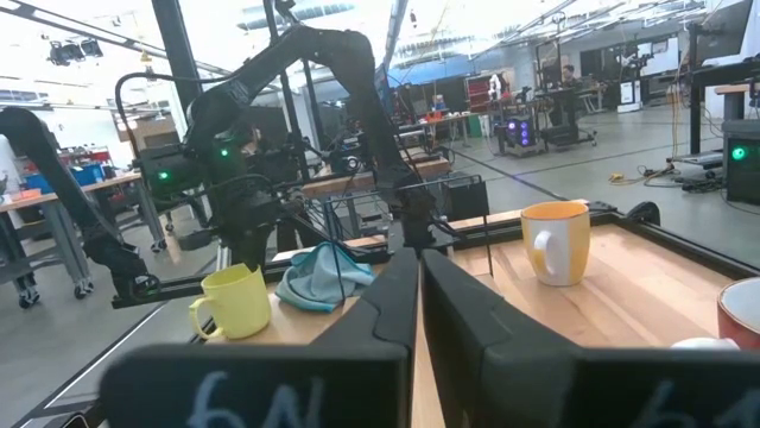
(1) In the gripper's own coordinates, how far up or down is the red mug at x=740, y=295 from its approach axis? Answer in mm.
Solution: down 83
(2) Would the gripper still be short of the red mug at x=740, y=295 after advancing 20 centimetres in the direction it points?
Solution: no
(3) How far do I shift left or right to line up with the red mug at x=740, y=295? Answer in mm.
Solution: right 227
